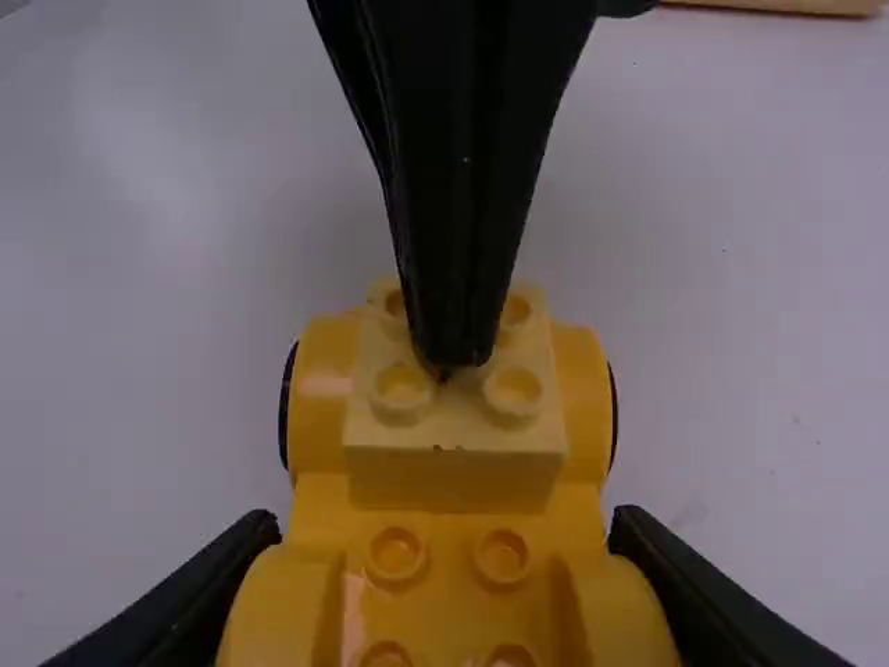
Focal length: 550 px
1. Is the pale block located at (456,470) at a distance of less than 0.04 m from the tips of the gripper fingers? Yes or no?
Yes
